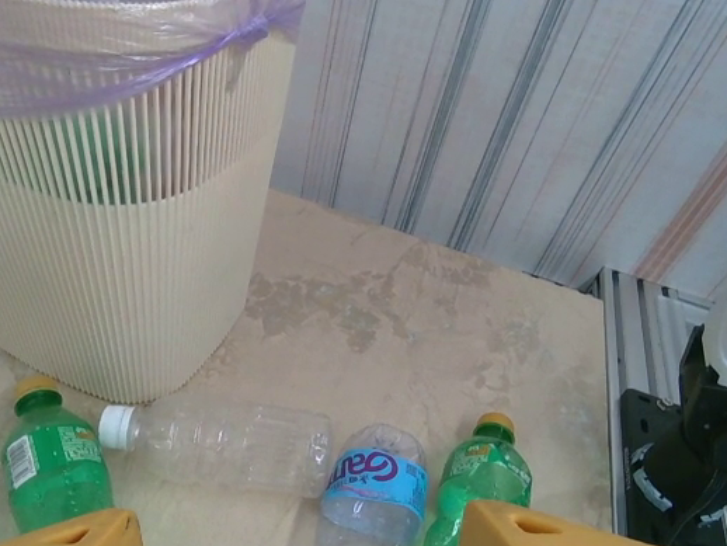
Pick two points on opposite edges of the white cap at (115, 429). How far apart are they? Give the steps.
True span ≈ 2.9 cm
Endpoints: (115, 448), (116, 406)
Span in the image = √((116 - 115)² + (448 - 406)²) = 42 px
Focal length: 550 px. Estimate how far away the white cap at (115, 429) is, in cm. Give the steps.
Depth = focal length × true span / span in the image = 550 × 2.9 / 42 = 38.0 cm
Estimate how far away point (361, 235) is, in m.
0.660
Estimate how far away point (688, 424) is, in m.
0.383
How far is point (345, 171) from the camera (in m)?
0.732
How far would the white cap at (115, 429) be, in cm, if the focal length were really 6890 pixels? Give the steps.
Depth = focal length × true span / span in the image = 6890 × 2.9 / 42 = 475.7 cm
